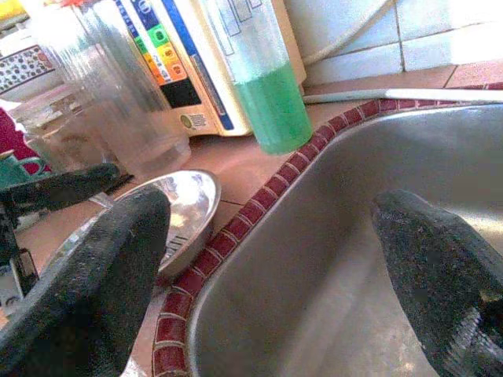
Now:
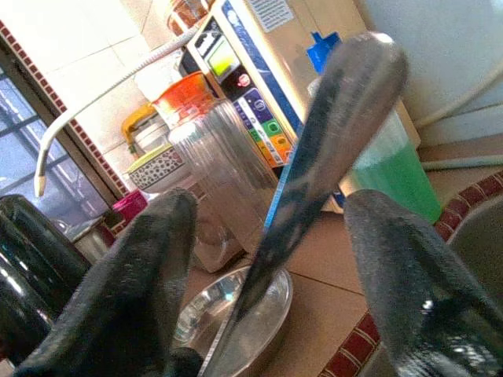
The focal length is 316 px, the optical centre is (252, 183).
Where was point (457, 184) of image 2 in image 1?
[328, 114]
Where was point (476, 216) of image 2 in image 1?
[340, 140]
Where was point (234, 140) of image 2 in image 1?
[117, 50]
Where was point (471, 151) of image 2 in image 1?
[345, 89]
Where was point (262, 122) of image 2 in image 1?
[147, 29]
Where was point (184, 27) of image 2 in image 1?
out of view
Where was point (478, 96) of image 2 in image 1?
[355, 37]
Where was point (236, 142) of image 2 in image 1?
[120, 52]
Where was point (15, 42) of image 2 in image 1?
out of view
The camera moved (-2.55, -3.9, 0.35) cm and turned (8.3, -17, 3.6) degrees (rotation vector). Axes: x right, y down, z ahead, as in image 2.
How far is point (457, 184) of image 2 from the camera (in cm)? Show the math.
In image 1: (328, 114)
Lens distortion: small
Without the rotation = (328, 114) rotated by (-8.3, 17, -3.6) degrees = (431, 147)
Disparity in y = 147 - 184 = -37 px
Pixels from centre = 147 - 183 = -36 px
Depth = (focal length * move down - pixels from centre * move ahead) / disparity = (316 * (-3.9) - (-36) * 0.35) / (-37) = (-1232.4 - (-12.6)) / (-37) = -1219.8 / (-37) = 33.0 cm
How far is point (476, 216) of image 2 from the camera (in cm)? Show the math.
In image 1: (340, 140)
Lens distortion: small
Without the rotation = (340, 140) rotated by (-8.3, 17, -3.6) degrees = (450, 174)
Disparity in y = 174 - 216 = -42 px
Pixels from centre = 174 - 183 = -9 px
Depth = (focal length * move down - pixels from centre * move ahead) / disparity = (316 * (-3.9) - (-9) * 0.35) / (-42) = (-1232.4 - (-3.15)) / (-42) = -1229.25 / (-42) = 29.3 cm
